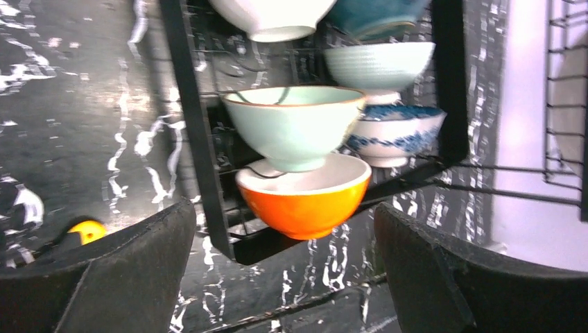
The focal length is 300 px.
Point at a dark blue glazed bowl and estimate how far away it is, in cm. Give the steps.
Location: (372, 20)
Edge pixels: (330, 20), (417, 20)
Size in the image = 417 - 330 = 87 px
Physical size ≈ 8.3 cm
Depth = focal length · physical size / size in the image = 300 · 8.3 / 87 = 28.6 cm
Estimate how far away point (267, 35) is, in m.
0.247
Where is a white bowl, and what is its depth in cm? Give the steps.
Location: (376, 66)
Edge pixels: (330, 72), (427, 65)
Size in the image = √((427 - 330)² + (72 - 65)²) = 97 px
Physical size ≈ 9.5 cm
Depth = focal length · physical size / size in the image = 300 · 9.5 / 97 = 29.4 cm
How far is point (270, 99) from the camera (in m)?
0.298
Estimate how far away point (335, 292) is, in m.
0.406
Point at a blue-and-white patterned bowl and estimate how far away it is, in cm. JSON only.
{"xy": [394, 132], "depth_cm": 28.2}
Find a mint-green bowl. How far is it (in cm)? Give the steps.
Location: (297, 130)
Edge pixels: (236, 129), (351, 129)
Size in the image = 351 - 236 = 115 px
Physical size ≈ 8.8 cm
Depth = focal length · physical size / size in the image = 300 · 8.8 / 115 = 23.0 cm
